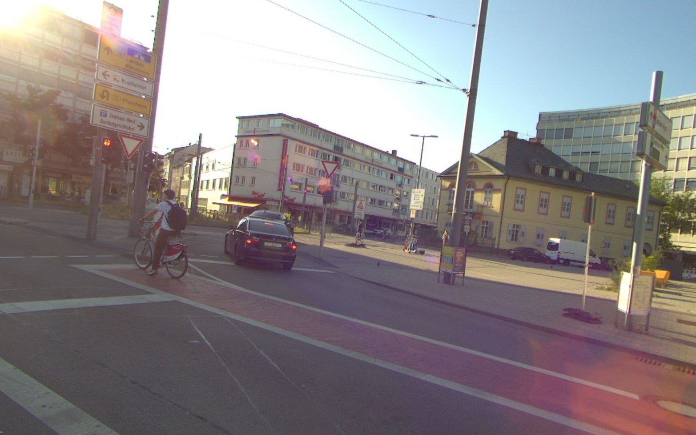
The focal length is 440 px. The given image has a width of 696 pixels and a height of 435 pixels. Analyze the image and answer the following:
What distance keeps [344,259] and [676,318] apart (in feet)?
43.2

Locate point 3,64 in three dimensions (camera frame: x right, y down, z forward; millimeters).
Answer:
(-34900, -14883, 45712)

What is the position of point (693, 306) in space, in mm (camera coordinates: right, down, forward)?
(13156, 3270, 16322)

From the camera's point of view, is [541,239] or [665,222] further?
[665,222]

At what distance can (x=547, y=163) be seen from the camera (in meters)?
54.0

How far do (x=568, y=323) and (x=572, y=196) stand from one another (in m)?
49.3

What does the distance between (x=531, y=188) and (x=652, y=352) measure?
1841 inches

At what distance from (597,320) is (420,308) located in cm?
434

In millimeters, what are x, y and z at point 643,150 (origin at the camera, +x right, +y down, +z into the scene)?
(5981, -1304, 8802)

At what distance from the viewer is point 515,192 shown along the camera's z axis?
5082 cm

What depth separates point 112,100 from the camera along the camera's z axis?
1419 cm

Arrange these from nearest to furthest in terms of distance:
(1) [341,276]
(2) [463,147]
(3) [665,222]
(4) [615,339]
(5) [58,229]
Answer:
(4) [615,339] < (1) [341,276] < (2) [463,147] < (5) [58,229] < (3) [665,222]

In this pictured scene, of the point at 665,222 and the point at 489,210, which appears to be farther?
the point at 665,222

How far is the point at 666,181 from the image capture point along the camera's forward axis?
202ft

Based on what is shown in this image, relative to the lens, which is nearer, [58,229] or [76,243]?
[76,243]

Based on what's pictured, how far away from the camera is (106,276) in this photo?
843 centimetres

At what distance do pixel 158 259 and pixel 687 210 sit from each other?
2794 inches

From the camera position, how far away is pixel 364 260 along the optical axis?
2172cm

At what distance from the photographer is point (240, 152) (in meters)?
71.2

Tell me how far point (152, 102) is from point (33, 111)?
34462 mm

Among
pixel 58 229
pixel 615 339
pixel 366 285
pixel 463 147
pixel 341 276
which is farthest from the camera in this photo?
pixel 58 229

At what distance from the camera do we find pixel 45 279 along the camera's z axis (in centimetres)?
749

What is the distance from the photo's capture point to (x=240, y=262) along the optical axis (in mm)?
12861
